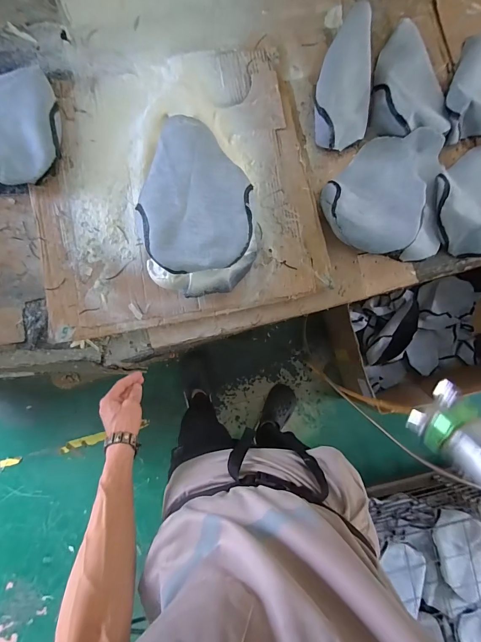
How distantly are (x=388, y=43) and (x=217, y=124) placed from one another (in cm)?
49.7

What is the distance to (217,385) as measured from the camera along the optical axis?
142.1 centimetres

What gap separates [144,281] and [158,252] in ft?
0.581

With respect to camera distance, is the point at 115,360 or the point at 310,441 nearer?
the point at 115,360

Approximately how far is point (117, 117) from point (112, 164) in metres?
0.113

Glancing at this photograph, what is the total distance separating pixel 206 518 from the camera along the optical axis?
38.1 centimetres

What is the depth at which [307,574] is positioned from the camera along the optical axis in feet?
1.035

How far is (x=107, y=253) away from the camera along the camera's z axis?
0.671 m

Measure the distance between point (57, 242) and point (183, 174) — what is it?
0.320m

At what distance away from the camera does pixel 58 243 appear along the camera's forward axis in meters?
0.671

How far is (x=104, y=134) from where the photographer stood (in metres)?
0.684

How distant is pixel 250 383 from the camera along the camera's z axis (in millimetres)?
1413

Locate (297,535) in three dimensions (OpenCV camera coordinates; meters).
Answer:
(0.062, 0.232, 0.345)

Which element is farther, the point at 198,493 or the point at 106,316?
the point at 106,316

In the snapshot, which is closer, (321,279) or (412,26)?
(321,279)

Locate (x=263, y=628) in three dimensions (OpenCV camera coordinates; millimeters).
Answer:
(19, 244, 254)

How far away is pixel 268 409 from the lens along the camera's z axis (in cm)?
135.1

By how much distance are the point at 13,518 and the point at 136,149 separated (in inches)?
62.85

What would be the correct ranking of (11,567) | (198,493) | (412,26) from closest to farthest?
(198,493) → (412,26) → (11,567)

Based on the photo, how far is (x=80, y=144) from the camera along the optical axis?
0.680 metres

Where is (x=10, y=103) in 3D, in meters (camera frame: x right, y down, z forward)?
(-0.451, -0.425, 0.625)

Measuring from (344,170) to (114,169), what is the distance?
498mm

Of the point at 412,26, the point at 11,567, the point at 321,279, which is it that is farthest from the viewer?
the point at 11,567
